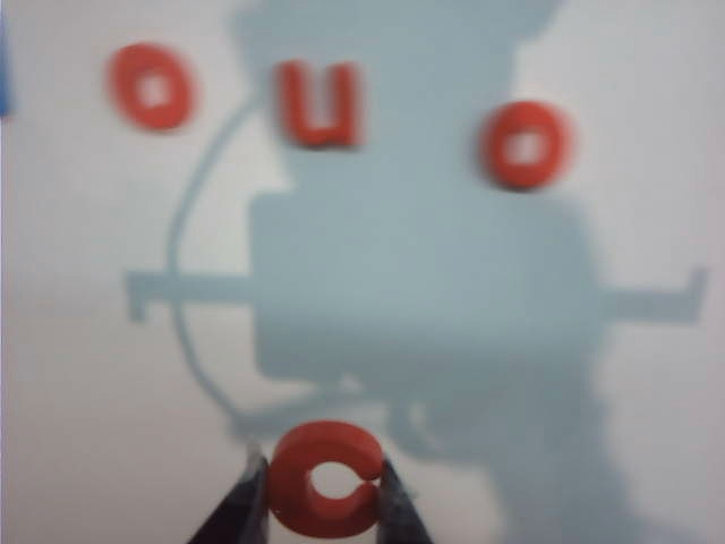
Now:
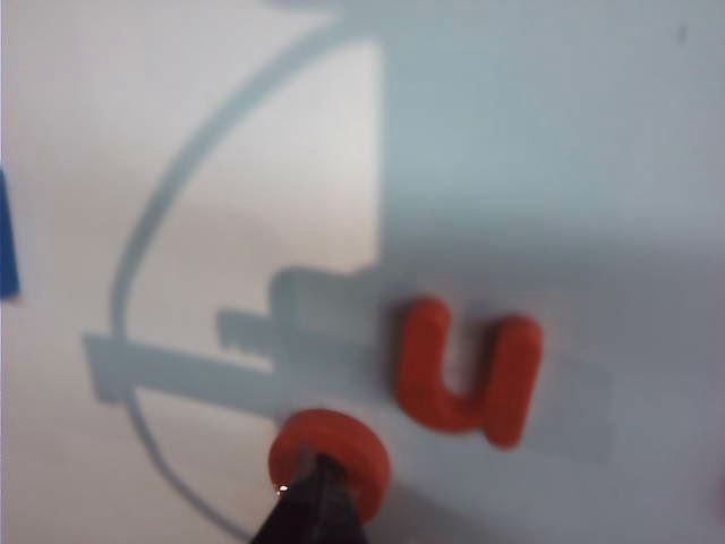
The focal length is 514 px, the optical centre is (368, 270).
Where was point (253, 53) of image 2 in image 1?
out of view
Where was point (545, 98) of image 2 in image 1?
out of view
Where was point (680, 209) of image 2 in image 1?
out of view
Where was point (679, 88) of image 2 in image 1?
out of view
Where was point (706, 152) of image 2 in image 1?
out of view
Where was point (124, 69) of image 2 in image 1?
out of view
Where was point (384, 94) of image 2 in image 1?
out of view
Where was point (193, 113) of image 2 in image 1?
out of view
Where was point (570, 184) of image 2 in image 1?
out of view
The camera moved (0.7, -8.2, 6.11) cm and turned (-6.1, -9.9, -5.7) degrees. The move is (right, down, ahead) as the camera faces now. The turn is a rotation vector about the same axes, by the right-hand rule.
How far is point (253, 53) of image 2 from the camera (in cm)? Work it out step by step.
Same point in image 1: out of view, so can't triangulate
Depth ≈ 7.7 cm
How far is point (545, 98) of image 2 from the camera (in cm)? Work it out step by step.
Same point in image 1: out of view, so can't triangulate
Depth ≈ 6.8 cm
